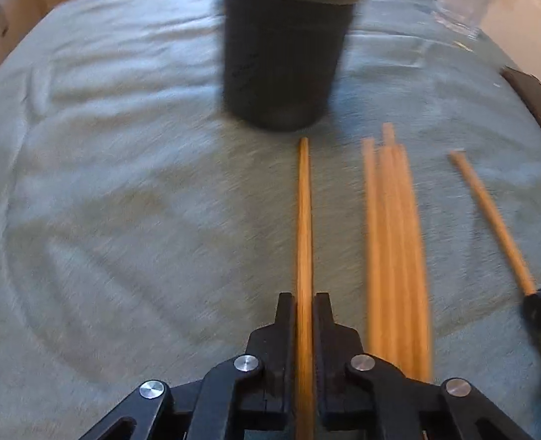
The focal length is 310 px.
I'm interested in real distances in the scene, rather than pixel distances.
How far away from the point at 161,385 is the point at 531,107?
1.316ft

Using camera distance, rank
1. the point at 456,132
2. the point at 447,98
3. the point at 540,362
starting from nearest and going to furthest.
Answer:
the point at 540,362
the point at 456,132
the point at 447,98

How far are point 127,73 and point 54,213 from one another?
0.13 m

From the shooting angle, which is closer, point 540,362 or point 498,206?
point 540,362

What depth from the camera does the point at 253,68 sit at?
5.59 inches

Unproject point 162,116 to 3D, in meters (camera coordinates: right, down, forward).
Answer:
(-0.070, -0.065, 0.181)

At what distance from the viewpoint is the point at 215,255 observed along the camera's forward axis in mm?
139

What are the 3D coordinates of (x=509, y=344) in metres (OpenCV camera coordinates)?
(0.128, 0.069, 0.118)

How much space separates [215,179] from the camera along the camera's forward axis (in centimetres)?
15.9

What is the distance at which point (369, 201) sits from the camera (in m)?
0.16

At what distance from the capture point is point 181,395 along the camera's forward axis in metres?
0.07

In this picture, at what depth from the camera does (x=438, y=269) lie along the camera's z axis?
14.0 centimetres

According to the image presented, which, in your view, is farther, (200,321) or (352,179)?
(352,179)

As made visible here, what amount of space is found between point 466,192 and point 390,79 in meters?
0.12

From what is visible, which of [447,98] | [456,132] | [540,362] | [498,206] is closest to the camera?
[540,362]

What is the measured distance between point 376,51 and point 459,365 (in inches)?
10.40

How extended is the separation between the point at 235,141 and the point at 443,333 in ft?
0.50

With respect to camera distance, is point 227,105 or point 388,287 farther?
point 227,105

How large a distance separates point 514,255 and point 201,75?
247 mm

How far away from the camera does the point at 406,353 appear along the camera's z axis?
116 millimetres

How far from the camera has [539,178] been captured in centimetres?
18.4

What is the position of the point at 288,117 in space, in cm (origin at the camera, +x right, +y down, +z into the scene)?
(1.0, -5.9, 17.0)

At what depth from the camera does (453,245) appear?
0.486 ft
